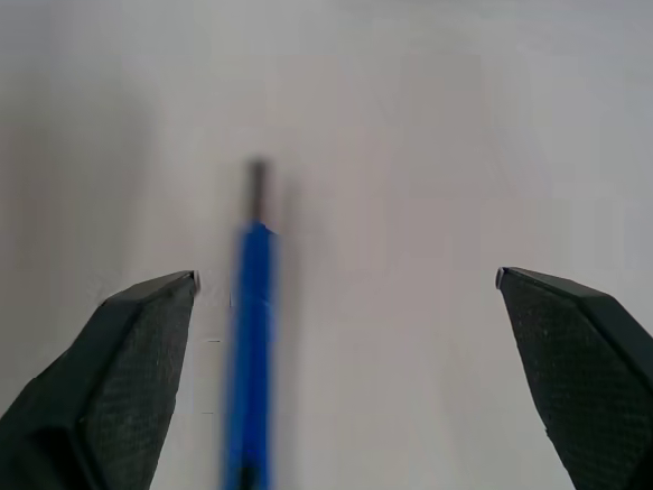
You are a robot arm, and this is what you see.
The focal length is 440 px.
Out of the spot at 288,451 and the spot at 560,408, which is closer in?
In the depth comparison of the spot at 288,451 and the spot at 560,408, the closer one is the spot at 560,408.
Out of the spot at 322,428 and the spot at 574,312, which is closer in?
In the depth comparison of the spot at 322,428 and the spot at 574,312, the closer one is the spot at 574,312.
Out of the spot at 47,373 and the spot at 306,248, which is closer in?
In the depth comparison of the spot at 47,373 and the spot at 306,248, the closer one is the spot at 47,373.
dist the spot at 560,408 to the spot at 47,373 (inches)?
The distance separating the spot at 560,408 and the spot at 47,373 is roughly 3.3 inches.
